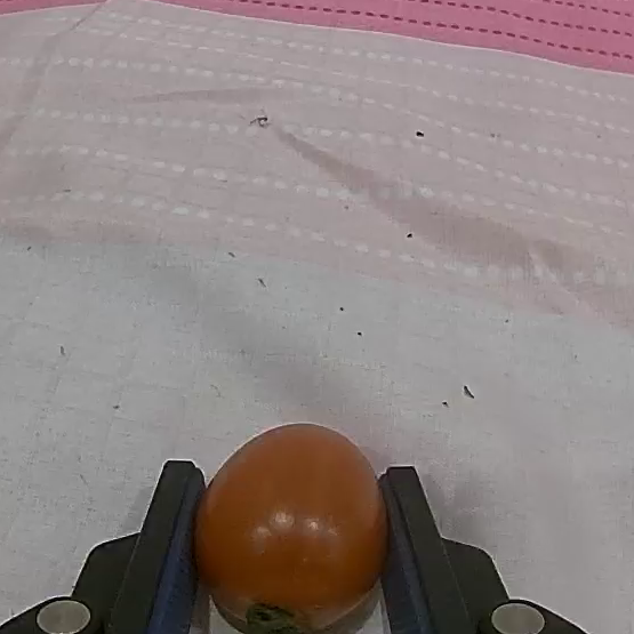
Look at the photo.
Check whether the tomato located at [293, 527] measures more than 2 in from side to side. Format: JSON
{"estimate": false}

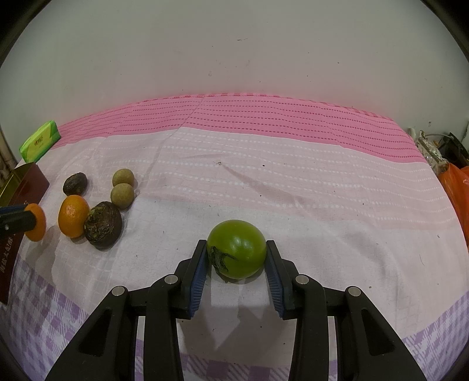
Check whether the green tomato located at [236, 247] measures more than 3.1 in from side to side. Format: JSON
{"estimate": false}

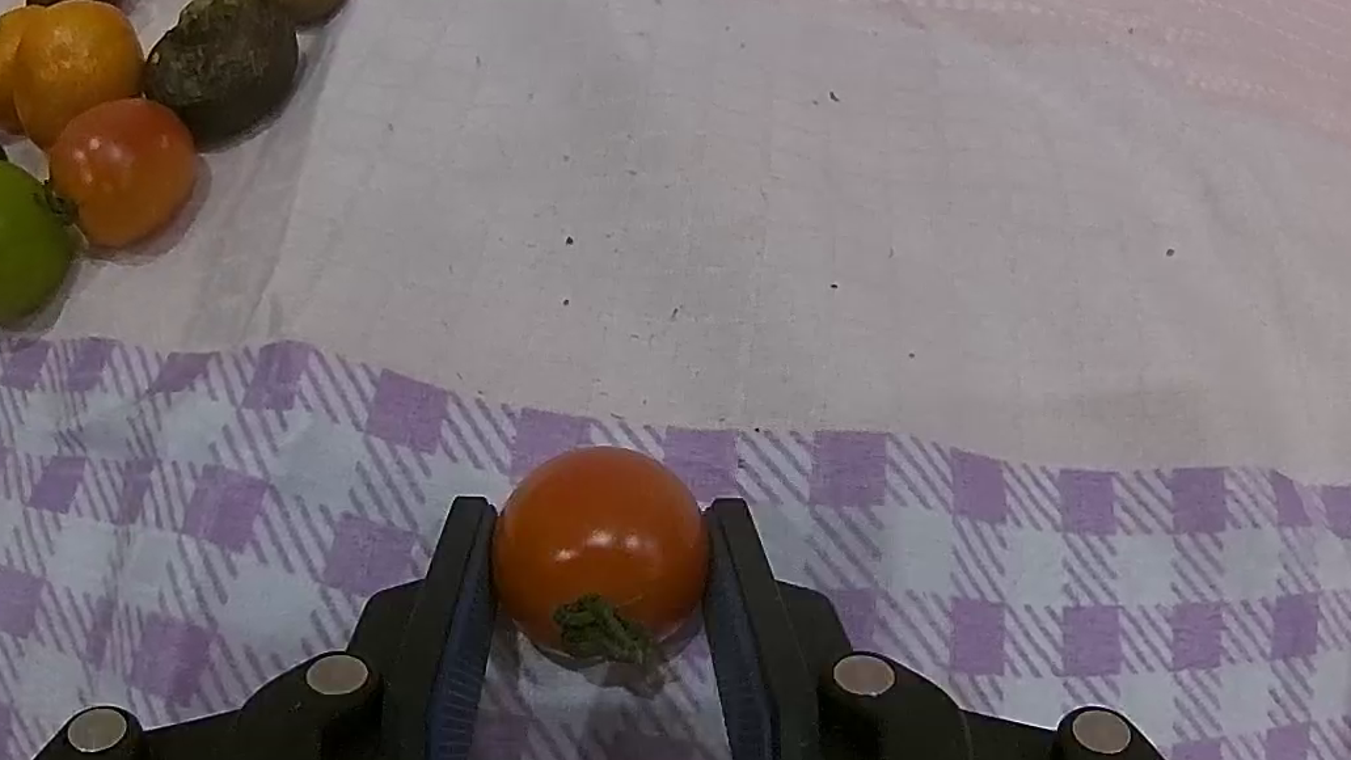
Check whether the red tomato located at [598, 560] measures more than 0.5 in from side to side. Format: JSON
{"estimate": true}

